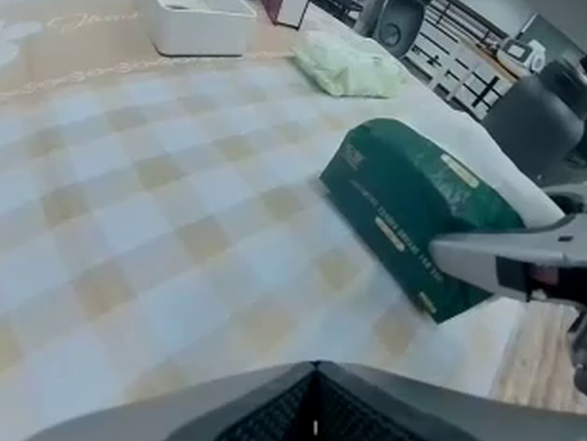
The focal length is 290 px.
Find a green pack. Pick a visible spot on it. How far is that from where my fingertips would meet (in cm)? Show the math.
Where the fingertips would meet: pixel (336, 355), depth ≈ 11.0 cm
Green pack: pixel (399, 191), depth ≈ 20.2 cm
Forward = object depth - fingertip depth = 20.2 - 11.0 = 9.2 cm
Right of the fingertips ≈ 5.2 cm
Down from the fingertips ≈ -7.7 cm
Total distance = √(forward² + right² + down²) = √(9.2² + 5.2² + (-7.7)²) = 13.1 cm
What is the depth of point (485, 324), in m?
0.25
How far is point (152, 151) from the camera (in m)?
0.22
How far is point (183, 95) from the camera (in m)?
0.27
